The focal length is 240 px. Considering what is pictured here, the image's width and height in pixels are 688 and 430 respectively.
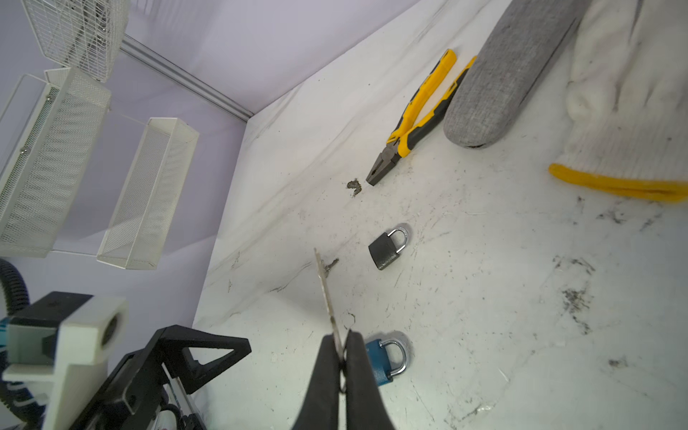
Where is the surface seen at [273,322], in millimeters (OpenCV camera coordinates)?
(-111, 180, 404)

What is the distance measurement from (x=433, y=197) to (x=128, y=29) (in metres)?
0.792

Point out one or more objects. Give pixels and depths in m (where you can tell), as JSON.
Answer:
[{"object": "silver key", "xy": [325, 291]}, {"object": "blue padlock", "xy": [383, 359], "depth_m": 0.244}]

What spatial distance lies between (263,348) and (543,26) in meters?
0.510

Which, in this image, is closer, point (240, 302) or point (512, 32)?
point (512, 32)

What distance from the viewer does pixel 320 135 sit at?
1.500 feet

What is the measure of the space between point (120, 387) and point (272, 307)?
9.46 inches

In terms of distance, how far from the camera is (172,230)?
66.9cm

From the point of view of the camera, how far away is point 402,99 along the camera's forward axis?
0.336 metres

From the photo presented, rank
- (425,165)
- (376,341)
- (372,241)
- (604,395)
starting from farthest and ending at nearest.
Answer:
(372,241)
(425,165)
(376,341)
(604,395)

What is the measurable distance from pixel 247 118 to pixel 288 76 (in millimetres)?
262

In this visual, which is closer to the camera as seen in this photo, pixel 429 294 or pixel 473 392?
pixel 473 392

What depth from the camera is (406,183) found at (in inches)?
11.63

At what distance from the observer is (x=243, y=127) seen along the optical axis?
819mm

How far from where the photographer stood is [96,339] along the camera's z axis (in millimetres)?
149

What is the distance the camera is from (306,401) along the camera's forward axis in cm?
6.3

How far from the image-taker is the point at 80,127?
18.72 inches

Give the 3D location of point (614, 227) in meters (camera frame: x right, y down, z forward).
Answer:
(0.190, 0.013, 0.167)
